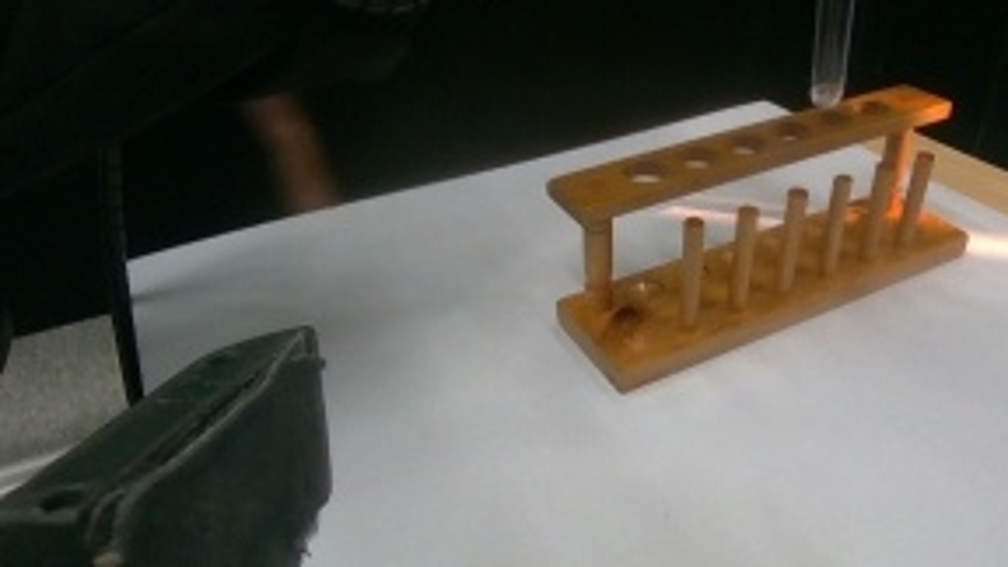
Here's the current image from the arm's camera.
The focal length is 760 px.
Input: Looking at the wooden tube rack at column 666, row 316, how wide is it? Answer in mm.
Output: 104 millimeters
